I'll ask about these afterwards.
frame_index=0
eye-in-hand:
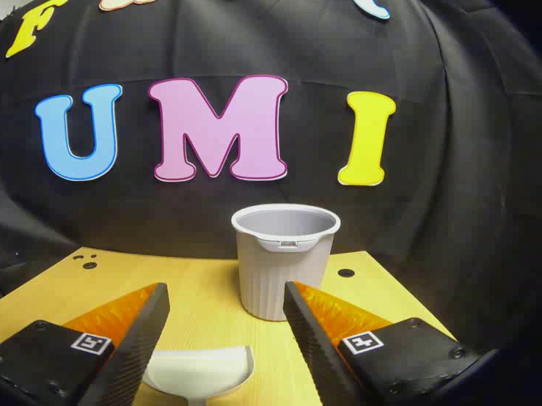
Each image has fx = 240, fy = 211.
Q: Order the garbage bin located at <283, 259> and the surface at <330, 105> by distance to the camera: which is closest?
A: The garbage bin located at <283, 259>.
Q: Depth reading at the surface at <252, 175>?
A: It's roughly 0.686 m from the lens.
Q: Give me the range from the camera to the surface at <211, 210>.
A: Somewhere near 0.711 m.
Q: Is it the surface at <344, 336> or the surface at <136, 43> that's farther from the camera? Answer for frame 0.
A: The surface at <136, 43>.
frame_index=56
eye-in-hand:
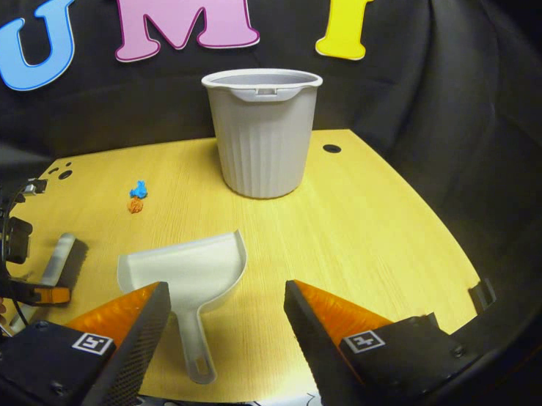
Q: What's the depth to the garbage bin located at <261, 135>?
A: It's roughly 0.372 m from the lens.
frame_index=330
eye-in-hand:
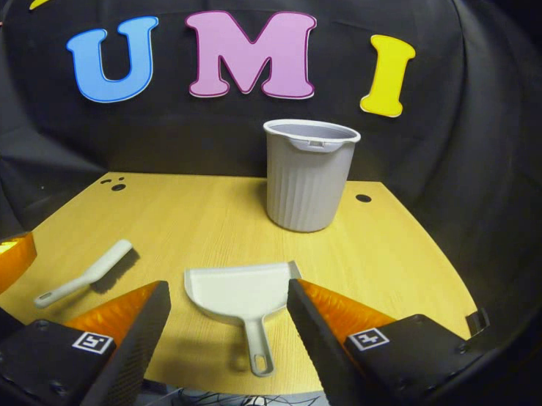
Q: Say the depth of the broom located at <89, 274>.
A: Its depth is about 0.318 m.
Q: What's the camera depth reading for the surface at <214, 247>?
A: Approximately 0.540 m.
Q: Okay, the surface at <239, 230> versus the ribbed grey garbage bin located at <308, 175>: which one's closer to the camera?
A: the ribbed grey garbage bin located at <308, 175>
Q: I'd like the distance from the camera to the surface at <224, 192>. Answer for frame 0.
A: Maybe 0.694 m.
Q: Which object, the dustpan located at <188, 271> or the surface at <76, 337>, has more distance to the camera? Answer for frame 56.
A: Farther: the dustpan located at <188, 271>
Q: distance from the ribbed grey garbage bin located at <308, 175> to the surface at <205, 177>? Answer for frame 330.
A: ~0.471 m
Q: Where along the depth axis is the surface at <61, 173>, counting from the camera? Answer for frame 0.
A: Looks like 0.554 m.
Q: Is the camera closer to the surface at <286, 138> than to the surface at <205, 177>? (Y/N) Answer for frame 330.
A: Y
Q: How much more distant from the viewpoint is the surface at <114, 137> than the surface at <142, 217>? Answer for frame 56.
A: 0.182 m.
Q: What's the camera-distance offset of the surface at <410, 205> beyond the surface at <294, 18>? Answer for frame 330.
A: Estimated 0.474 m.
